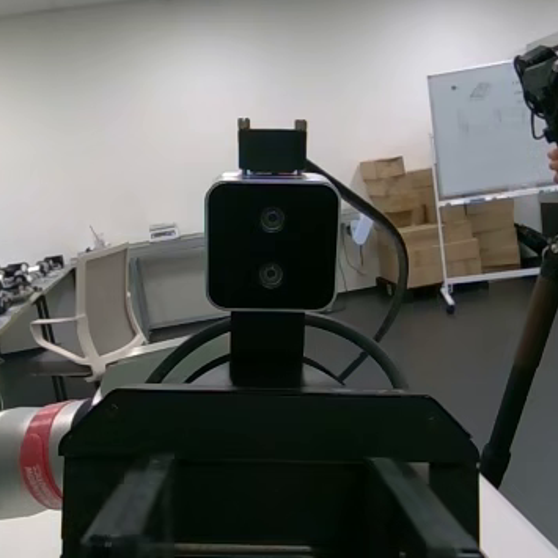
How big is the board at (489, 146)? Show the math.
Physical span ≈ 91.9 cm
Opposite edges: (480, 66), (495, 191)
Span in pixels = √((495 − 480)² + (191 − 66)²) = 126 px
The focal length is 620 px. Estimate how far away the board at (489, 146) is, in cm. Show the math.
Depth = focal length × physical span / span in pixels = 620 × 91.9 / 126 = 452.2 cm
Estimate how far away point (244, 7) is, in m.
5.209
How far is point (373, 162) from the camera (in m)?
5.175
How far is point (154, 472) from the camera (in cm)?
15.1
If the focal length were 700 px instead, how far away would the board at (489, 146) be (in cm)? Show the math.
Depth = focal length × physical span / span in pixels = 700 × 91.9 / 126 = 510.6 cm
